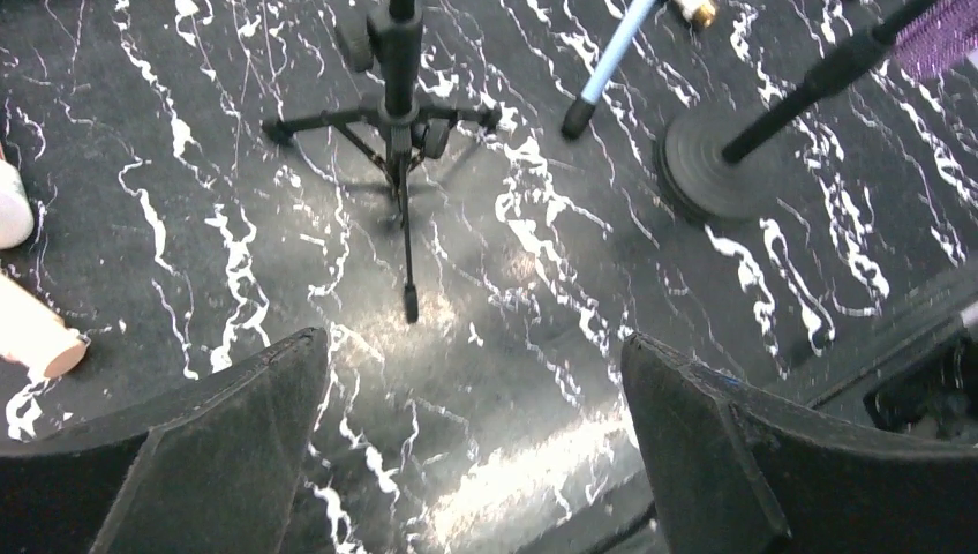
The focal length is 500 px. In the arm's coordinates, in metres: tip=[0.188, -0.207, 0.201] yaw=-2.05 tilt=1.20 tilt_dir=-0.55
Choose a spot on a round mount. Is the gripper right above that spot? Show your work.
Round mount: at (714, 189)
Where the gripper would land: (423, 396)
Gap right in the picture ≈ 0.218 m
Gap up in the picture ≈ 0.159 m
Picture right, in the arm's axes = (cos(yaw), sin(yaw)) = (cos(-2.05), sin(-2.05)) = (-0.461, -0.887)
Picture up, in the arm's axes = (-sin(yaw), cos(yaw)) = (0.887, -0.461)
Move = gap right × picture right + gap up × picture up = 0.218 × (-0.461, -0.887) + 0.159 × (0.887, -0.461) = (0.041, -0.267) m
Target = tip + move = (0.188, -0.207) + (0.041, -0.267) = (0.229, -0.474) m
Length of the move = √(0.041² + (-0.267)²) = 0.270 m
Lined up (within 0.02 m)? 0.270 ≥ 0.02, so no
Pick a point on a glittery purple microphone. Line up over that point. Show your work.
Glittery purple microphone: at (939, 39)
Where the gripper would land: (423, 396)
Gap right in the picture ≈ 0.267 m
Gap up in the picture ≈ 0.184 m
Picture right, in the arm's axes = (cos(yaw), sin(yaw)) = (cos(-2.05), sin(-2.05)) = (-0.461, -0.887)
Picture up, in the arm's axes = (-sin(yaw), cos(yaw)) = (0.887, -0.461)
Move = gap right × picture right + gap up × picture up = 0.267 × (-0.461, -0.887) + 0.184 × (0.887, -0.461) = (0.040, -0.322) m
Target = tip + move = (0.188, -0.207) + (0.040, -0.322) = (0.228, -0.529) m
Length of the move = √(0.040² + (-0.322)²) = 0.324 m
Already lined up (within 0.02 m)? 0.324 ≥ 0.02, so no
